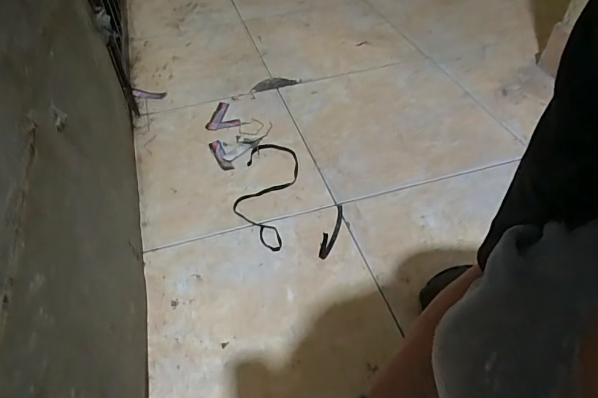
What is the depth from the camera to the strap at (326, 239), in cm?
67.8
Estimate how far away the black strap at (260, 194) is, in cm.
77.7
